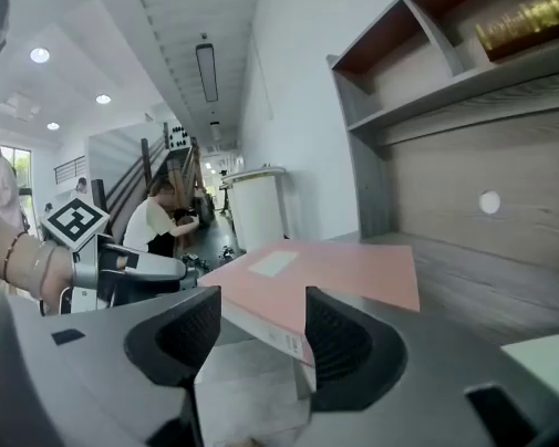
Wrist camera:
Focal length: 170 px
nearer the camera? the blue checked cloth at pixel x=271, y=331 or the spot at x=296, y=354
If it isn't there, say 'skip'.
skip
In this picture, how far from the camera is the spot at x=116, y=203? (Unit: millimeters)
Around 2111mm.
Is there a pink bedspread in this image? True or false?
False
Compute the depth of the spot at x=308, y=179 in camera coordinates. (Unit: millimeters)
Roughly 1049mm from the viewpoint.
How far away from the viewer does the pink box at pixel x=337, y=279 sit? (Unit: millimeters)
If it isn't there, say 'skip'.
It's 237mm away.
